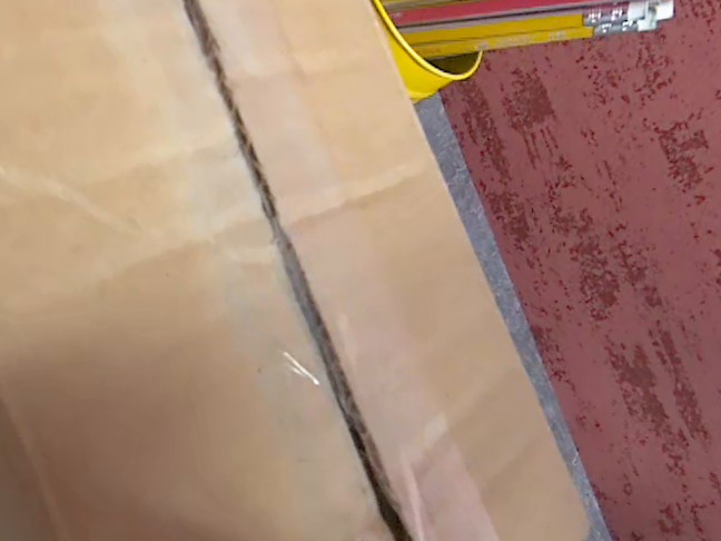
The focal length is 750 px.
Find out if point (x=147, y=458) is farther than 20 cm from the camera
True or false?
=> False.
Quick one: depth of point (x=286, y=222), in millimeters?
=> The camera is 137 mm from point (x=286, y=222).
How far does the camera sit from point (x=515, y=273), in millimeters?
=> About 685 mm from the camera.
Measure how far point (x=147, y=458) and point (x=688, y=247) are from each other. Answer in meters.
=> About 0.579 m.
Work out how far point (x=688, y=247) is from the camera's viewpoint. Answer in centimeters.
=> About 62.7 cm.
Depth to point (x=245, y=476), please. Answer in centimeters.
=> It's 11.3 cm away.
